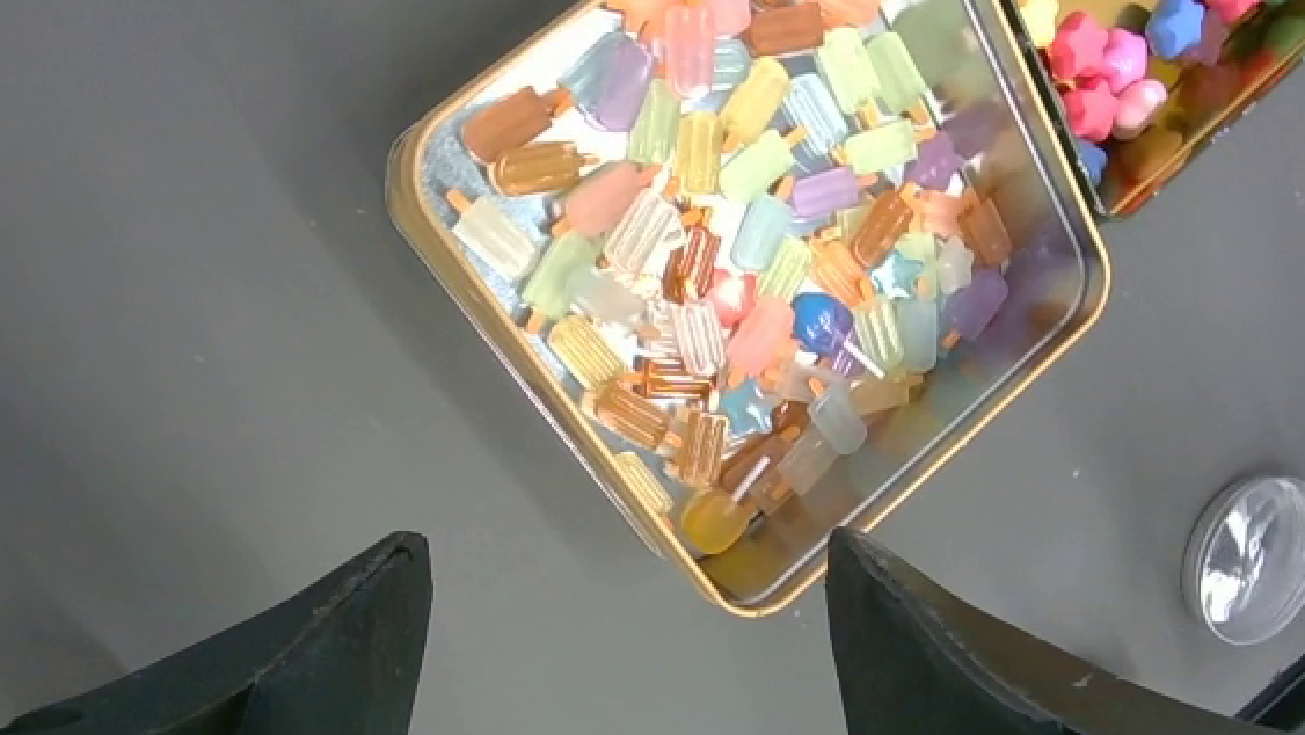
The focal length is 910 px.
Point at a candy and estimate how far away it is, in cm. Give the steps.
Pixel: (747, 228)
Edges: (745, 270), (781, 199)
Span in the image = √((781 - 745)² + (270 - 199)²) = 80 px
Physical span ≈ 2.8 cm
Distance from the camera = focal length · physical span / span in the image = 910 · 2.8 / 80 = 31.9 cm
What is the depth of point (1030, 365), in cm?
31.4
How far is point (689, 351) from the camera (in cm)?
31.3
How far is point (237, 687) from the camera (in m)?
0.083
